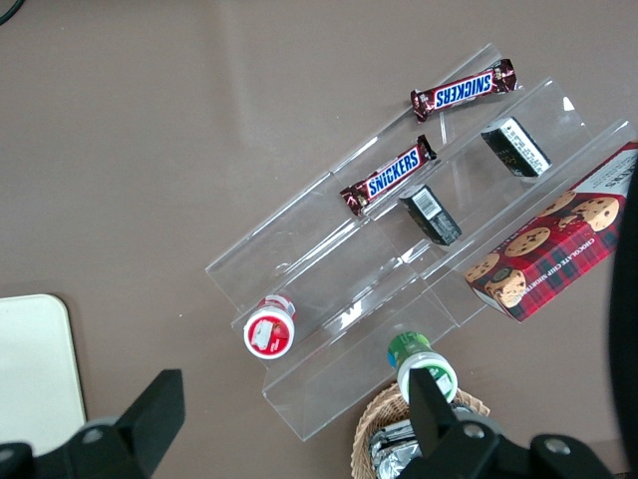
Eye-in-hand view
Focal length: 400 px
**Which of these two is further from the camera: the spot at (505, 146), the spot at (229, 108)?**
the spot at (229, 108)

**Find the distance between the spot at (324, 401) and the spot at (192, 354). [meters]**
0.220 metres

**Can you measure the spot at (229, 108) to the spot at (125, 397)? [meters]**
0.465 metres

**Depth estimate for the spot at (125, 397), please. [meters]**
0.609 metres

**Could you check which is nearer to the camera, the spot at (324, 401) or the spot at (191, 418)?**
the spot at (324, 401)

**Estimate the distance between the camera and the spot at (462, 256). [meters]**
0.506 metres

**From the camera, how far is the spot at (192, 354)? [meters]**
0.603 metres

